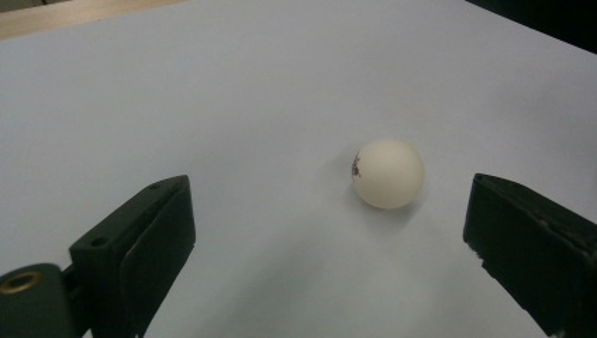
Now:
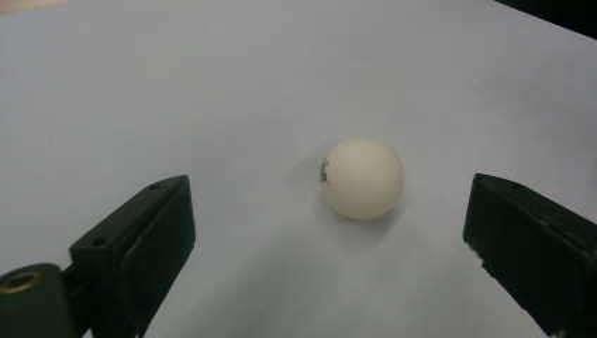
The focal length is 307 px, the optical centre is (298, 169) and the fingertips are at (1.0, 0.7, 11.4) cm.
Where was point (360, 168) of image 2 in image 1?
[388, 164]
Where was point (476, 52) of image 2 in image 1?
[489, 67]
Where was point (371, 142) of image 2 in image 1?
[396, 143]
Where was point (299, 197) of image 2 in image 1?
[331, 189]
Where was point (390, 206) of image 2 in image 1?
[412, 198]
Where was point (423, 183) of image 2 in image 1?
[439, 182]
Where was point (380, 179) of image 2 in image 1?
[405, 174]
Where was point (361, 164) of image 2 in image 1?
[389, 160]
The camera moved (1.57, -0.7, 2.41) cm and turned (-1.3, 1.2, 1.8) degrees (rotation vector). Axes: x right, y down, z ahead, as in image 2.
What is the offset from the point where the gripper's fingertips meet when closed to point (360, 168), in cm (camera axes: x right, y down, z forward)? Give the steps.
In image 1: (388, 164)
Lens distortion: small
Corrected for the turn = (388, 164) rotated by (1.3, -1.2, -1.8) degrees = (381, 154)
Parallax in x = 381 − 360 = 21 px
Pixels from centre = 381 − 298 = 83 px
Depth = (focal length × move right − pixels from centre × move ahead) ÷ parallax = (307 × 1.57 − 83 × 2.41) ÷ 21 = (481.99 − 200.03) ÷ 21 = 281.96 ÷ 21 = 13.4 cm
Right of the camera = (x − centre x) × depth ÷ focal length = (360 − 298) × 13.4 ÷ 307 = 2.7 cm
Down from the camera = (y − centre y) × depth ÷ focal length = (168 − 169) × 13.4 ÷ 307 = 0.0 cm
Offset = (right, down, depth) − fingertips = (2.7, 0.0, 13.4) − (1.0, 0.7, 11.4) = (1.7, -0.7, 2.0) cm
Would closing now pinch that exact spot? no
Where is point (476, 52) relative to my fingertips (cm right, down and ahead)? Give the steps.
In image 1: (489, 67)
Lens distortion: small
Corrected for the turn = (489, 67) rotated by (1.3, -1.2, -1.8) degrees = (478, 55)
Parallax in y = 55 − 52 = 3 px, too small to triangulate
Depth ≈ 27.7 cm
Right of the camera = (x − centre x) × depth ÷ focal length = (476 − 298) × 27.7 ÷ 307 = 16.1 cm
Down from the camera = (y − centre y) × depth ÷ focal length = (52 − 169) × 27.7 ÷ 307 = -10.6 cm
Offset = (right, down, depth) − fingertips = (16.1, -10.6, 27.7) − (1.0, 0.7, 11.4) = (15.1, -11.3, 16.3) cm
Would closing now pinch that exact spot? no
